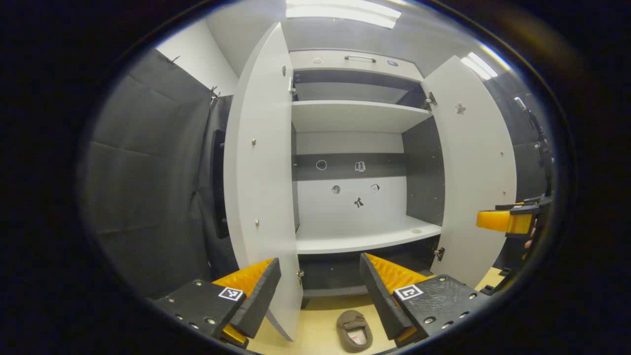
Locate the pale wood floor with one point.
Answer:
(315, 325)

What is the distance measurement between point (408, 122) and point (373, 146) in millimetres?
196

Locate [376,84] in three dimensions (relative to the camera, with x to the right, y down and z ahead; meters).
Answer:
(0.249, -0.442, 0.495)

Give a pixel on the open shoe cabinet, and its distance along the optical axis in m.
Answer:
[355,118], 0.510 m

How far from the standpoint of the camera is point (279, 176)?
0.27 meters

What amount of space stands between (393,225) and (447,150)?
36.0 cm

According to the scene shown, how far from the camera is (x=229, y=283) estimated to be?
79 mm

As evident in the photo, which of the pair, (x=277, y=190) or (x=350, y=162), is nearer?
(x=277, y=190)

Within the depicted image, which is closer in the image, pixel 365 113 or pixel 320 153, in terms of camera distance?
pixel 365 113

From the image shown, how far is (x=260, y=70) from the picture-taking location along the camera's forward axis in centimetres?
14.7

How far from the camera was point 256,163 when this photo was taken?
0.17 m

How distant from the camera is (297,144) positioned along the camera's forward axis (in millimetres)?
631

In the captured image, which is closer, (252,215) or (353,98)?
(252,215)

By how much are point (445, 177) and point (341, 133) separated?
1.479ft

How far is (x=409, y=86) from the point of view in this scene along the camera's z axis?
457mm

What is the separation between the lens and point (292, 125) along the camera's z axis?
0.54 metres

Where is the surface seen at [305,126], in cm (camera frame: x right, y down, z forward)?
(-4.1, -23.4, 58.6)

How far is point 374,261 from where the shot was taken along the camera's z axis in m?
0.12

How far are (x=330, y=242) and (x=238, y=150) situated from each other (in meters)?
0.40
